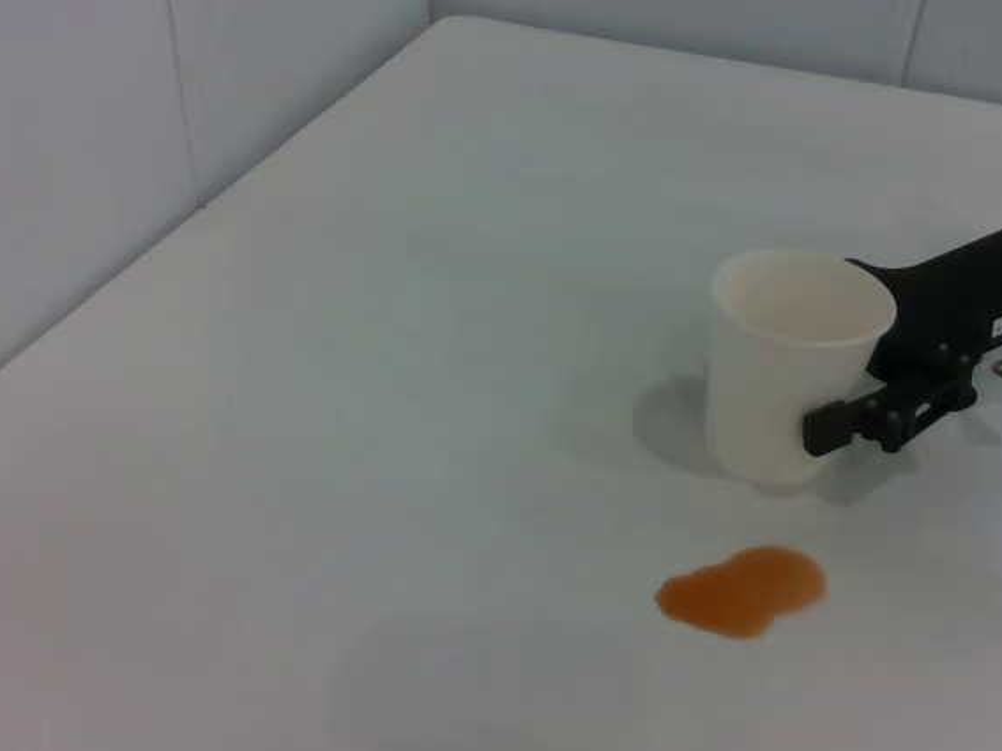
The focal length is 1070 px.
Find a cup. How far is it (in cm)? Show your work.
Pixel: (792, 366)
Endpoints: (791, 486), (806, 252)
Size in the image = √((806 − 791)² + (486 − 252)²) = 234 px
Actual size ≈ 10.1 cm
Depth = focal length × actual size ÷ size in the image = 1070 × 10.1 ÷ 234 = 46.2 cm
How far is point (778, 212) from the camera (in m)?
0.675
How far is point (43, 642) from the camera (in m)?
0.381
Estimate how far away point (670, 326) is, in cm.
56.5
